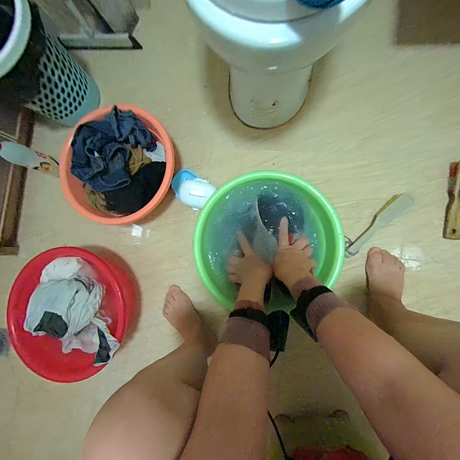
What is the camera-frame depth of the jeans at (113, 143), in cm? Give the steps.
Opposite edges: (135, 114), (82, 182)
True size parallel to the image plane ≈ 25.1 cm
Apparent size = √((135 − 82)² + (182 − 114)²) = 86 px
Focal length ≈ 200 px
Depth = focal length × true size / apparent size = 200 × 25.1 / 86 = 58.4 cm
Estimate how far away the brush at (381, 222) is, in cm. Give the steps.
Opposite edges: (345, 254), (411, 196)
True size parallel to the image plane ≈ 25.1 cm
Apparent size = √((411 − 345)² + (254 − 196)²) = 88 px
Depth = focal length × true size / apparent size = 200 × 25.1 / 88 = 57.0 cm
